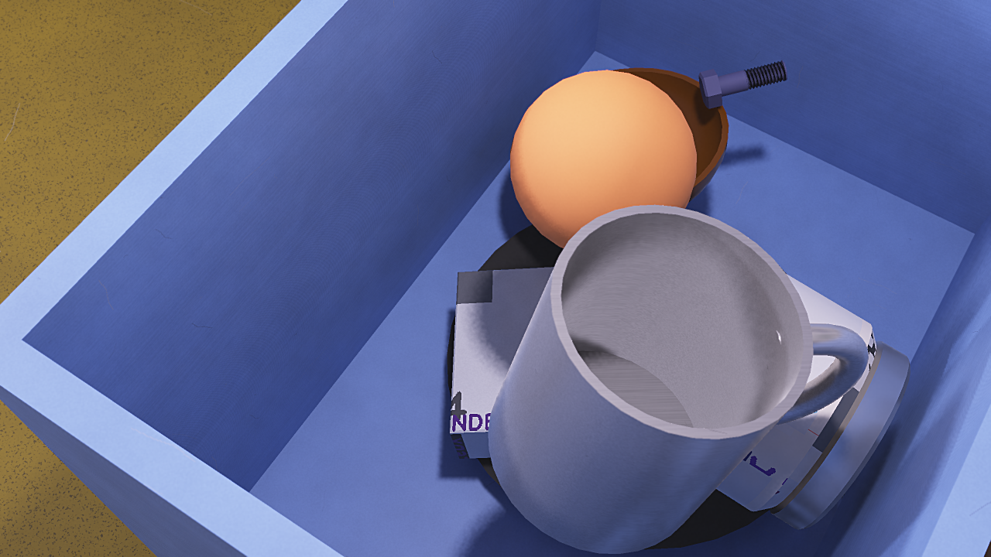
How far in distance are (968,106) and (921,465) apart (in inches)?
9.33

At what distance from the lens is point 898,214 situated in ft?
1.91

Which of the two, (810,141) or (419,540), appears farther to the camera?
(810,141)

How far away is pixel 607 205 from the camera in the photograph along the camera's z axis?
0.36 metres

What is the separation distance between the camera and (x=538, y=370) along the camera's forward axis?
0.31 meters

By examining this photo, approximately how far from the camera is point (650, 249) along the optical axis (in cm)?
34.3

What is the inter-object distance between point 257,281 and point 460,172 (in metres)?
0.16

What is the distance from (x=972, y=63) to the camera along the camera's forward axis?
0.49 meters

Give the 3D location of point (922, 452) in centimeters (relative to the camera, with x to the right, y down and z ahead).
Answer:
(14.1, 5.8, 35.6)

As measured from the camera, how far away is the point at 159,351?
37.0 centimetres

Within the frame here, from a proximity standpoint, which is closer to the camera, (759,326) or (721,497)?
(759,326)

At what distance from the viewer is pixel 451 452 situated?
513mm

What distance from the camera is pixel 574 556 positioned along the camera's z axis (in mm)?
489

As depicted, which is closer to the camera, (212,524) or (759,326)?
(212,524)

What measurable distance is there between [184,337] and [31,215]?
0.828 feet

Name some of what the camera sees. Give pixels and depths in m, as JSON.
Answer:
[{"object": "ball", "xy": [600, 152], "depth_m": 0.356}, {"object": "mug", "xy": [667, 356], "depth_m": 0.383}]

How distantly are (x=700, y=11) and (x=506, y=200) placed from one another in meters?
0.14

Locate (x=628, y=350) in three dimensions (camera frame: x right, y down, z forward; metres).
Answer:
(0.048, 0.026, 0.392)
